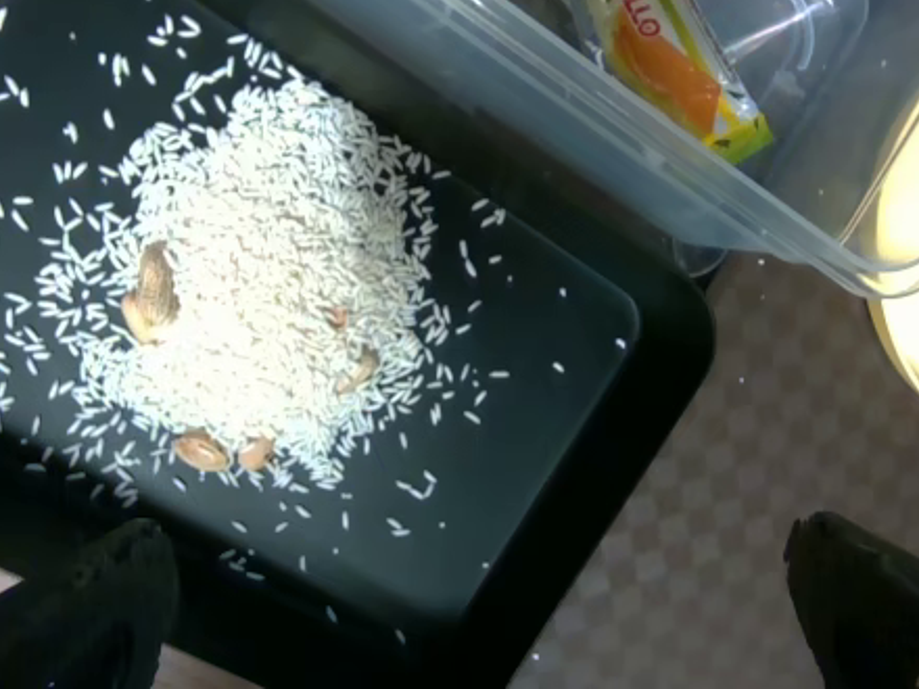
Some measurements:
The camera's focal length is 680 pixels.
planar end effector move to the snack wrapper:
Right: 6.3 cm, then up: 5.3 cm
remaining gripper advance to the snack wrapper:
18.8 cm
